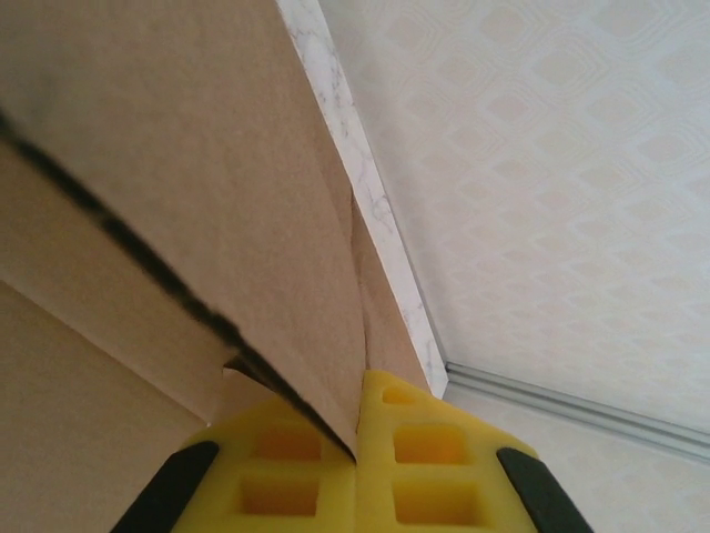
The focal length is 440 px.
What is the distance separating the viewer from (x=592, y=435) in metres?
0.692

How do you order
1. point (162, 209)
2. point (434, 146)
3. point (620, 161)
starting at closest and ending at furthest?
point (162, 209) < point (620, 161) < point (434, 146)

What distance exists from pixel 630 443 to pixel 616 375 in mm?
159

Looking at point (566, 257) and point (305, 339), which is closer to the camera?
point (305, 339)

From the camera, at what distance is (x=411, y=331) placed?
0.571 metres

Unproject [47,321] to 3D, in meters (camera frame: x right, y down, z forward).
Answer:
(-0.126, 0.023, 0.177)

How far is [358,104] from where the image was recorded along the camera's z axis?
0.378 meters

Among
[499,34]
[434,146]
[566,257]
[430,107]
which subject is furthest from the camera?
[566,257]

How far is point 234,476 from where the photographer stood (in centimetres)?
5.7

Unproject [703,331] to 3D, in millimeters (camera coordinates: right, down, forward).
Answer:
(358, 68, 439)

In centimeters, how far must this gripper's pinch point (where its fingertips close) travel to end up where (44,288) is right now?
15.1

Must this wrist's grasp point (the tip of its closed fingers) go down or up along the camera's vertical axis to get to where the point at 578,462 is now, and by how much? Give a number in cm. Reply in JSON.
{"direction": "down", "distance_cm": 28.2}

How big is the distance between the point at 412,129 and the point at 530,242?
0.562 feet

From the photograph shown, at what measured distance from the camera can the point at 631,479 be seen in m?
0.642

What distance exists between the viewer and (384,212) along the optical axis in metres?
0.448

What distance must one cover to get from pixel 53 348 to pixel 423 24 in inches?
11.73

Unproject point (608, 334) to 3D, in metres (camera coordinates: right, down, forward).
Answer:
(0.307, 0.085, 0.520)

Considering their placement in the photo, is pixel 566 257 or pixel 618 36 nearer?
pixel 618 36

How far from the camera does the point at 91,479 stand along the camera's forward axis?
193mm

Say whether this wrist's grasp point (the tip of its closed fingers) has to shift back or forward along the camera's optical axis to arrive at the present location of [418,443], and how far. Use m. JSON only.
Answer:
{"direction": "back", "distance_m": 0.024}

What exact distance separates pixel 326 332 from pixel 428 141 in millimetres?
355

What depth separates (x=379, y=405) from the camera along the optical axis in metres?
0.077

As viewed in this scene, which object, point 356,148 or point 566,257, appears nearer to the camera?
point 356,148

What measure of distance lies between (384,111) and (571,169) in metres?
0.165

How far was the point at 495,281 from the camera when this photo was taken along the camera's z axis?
534 mm

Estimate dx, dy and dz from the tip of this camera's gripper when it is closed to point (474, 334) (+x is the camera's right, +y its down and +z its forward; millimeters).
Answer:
(189, 81, 587)

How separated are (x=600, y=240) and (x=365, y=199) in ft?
0.727
